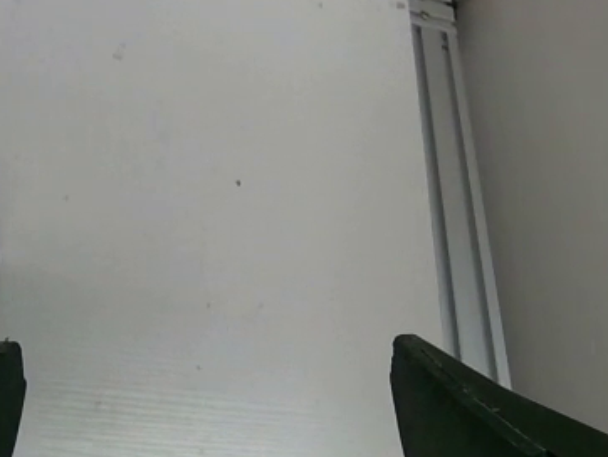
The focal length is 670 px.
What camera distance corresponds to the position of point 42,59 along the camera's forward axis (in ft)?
1.638

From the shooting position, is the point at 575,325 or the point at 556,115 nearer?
the point at 575,325

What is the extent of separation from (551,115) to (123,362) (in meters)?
0.408

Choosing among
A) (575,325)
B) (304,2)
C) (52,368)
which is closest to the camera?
(52,368)

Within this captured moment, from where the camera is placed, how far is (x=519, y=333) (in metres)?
0.544

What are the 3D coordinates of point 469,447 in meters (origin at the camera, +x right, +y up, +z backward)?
(0.025, -0.033, -0.101)

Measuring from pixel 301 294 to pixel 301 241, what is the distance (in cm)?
4.5

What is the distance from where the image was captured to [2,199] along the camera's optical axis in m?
0.431

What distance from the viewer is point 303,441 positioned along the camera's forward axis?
0.420m

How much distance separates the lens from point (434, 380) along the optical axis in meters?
0.119

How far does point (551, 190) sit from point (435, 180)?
0.091 metres

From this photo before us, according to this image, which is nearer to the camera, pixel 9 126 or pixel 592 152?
pixel 9 126

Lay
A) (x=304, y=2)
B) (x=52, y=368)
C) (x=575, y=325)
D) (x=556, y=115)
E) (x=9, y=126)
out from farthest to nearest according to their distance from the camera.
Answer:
(x=304, y=2), (x=556, y=115), (x=575, y=325), (x=9, y=126), (x=52, y=368)

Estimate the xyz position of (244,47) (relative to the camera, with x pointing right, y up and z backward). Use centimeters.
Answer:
(-5.2, 15.5, -57.9)

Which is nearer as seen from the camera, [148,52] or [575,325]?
[575,325]

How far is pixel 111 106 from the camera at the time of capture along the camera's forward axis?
50.0 centimetres

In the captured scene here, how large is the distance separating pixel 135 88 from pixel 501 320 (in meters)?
0.346

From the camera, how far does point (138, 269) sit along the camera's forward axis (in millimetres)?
439

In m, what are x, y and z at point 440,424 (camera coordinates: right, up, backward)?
(0.023, -0.033, -0.114)

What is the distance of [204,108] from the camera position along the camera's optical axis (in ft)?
1.737

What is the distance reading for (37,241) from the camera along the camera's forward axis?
424 millimetres

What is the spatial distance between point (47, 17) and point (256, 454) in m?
0.376

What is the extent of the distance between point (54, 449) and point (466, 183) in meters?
0.409
